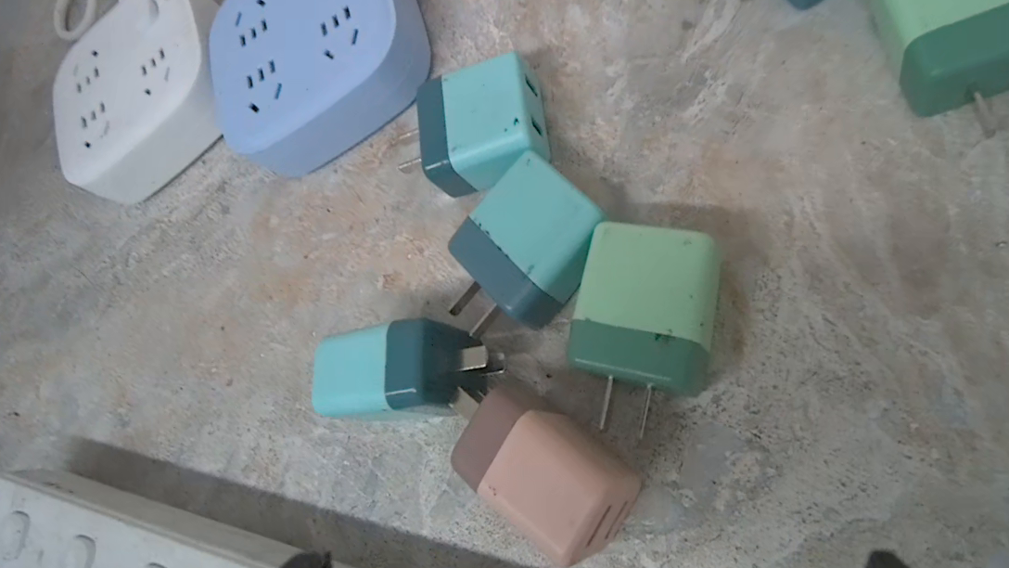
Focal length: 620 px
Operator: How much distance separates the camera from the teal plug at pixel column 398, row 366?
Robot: 20.0 cm.
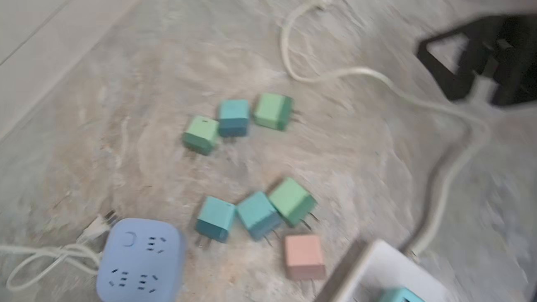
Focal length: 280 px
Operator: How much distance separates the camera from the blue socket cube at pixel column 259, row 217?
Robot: 33.9 cm.
